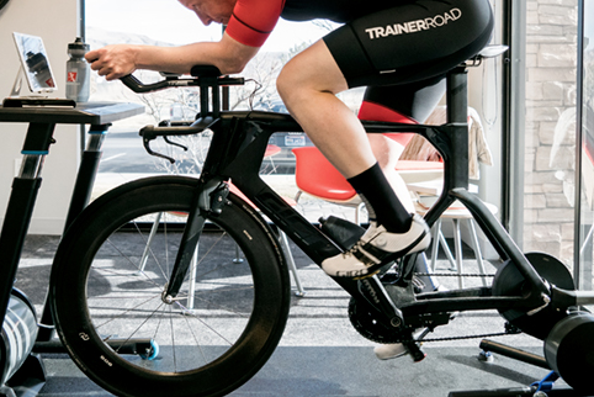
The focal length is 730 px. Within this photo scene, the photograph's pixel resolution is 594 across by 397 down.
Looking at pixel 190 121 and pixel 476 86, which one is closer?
pixel 190 121

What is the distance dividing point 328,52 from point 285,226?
1.55 ft

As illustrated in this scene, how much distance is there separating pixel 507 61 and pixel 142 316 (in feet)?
7.48

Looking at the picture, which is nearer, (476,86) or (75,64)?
(75,64)

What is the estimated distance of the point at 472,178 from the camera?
3478mm

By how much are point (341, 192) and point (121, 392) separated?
157cm

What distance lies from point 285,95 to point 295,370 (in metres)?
0.96

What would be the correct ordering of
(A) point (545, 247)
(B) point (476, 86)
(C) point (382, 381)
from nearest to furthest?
(C) point (382, 381) < (A) point (545, 247) < (B) point (476, 86)

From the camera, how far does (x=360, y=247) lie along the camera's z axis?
183cm

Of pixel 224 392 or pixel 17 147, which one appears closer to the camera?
pixel 224 392

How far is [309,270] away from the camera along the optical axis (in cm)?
373

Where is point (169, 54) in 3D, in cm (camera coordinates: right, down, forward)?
(-32, -36, 178)

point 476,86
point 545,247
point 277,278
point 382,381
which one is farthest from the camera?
point 476,86

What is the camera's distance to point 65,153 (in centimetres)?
445

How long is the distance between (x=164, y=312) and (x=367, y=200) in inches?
45.2

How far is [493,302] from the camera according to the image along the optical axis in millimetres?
1943

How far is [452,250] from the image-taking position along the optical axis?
14.0 ft

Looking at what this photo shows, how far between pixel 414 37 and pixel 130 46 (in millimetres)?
691

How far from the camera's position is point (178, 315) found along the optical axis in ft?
8.81

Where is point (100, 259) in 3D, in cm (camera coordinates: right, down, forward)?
(-98, 31, 358)

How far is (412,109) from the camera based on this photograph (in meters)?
2.00

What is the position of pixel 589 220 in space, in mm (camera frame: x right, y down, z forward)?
(1126, 81, 2929)

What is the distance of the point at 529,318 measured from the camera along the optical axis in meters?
1.99
